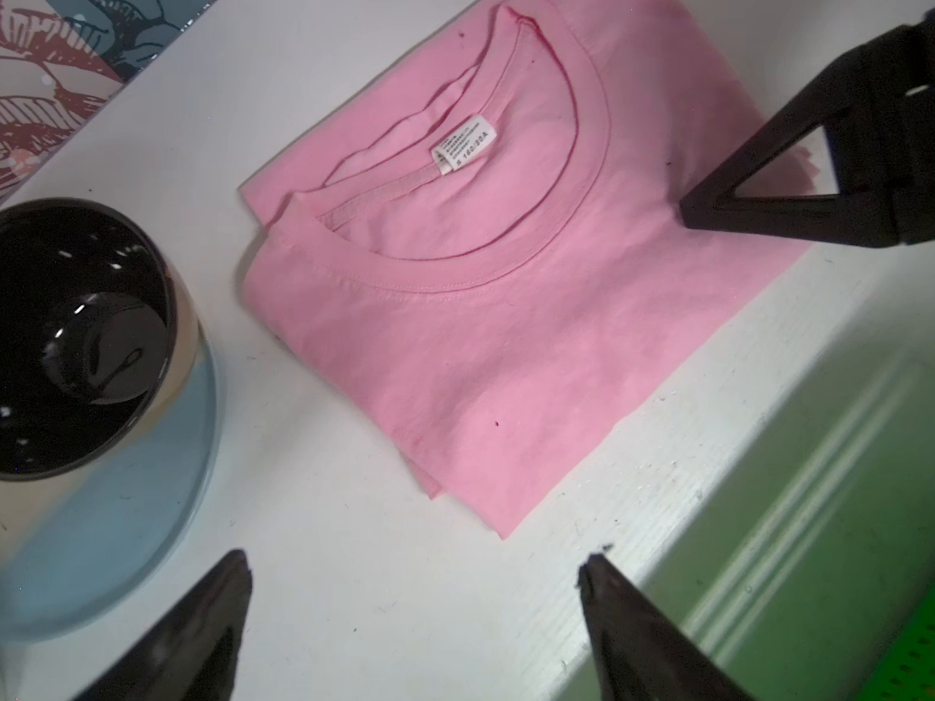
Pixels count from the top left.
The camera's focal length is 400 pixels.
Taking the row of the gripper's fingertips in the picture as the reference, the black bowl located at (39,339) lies above it.
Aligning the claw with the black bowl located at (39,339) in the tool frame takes 7.3 inches left and 0.1 inches up.
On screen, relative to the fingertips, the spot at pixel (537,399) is higher.
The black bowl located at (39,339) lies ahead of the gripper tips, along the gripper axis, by 4.4 inches.
